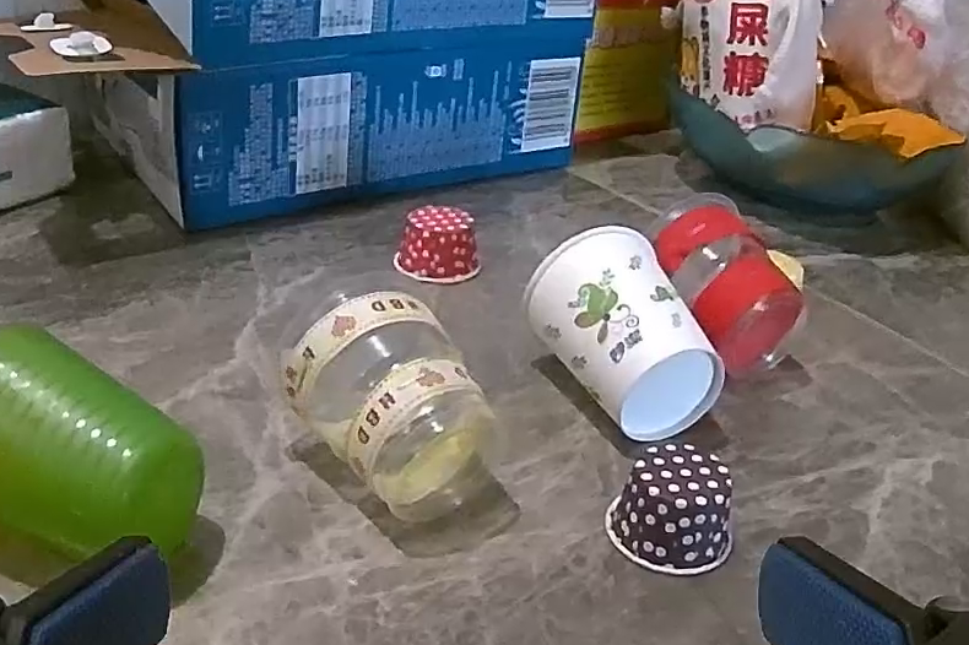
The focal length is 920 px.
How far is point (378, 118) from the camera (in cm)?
56.9
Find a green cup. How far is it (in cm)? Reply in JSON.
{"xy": [43, 443], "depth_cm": 27.0}
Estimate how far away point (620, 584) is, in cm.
31.2
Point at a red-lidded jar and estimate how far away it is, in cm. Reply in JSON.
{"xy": [710, 255], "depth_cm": 42.4}
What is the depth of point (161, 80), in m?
0.499
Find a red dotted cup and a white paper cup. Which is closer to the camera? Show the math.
Red dotted cup: pixel (438, 238), depth ~ 49.4 cm
White paper cup: pixel (601, 299), depth ~ 38.3 cm
Compare the depths: 38.3 < 49.4
Closer: white paper cup
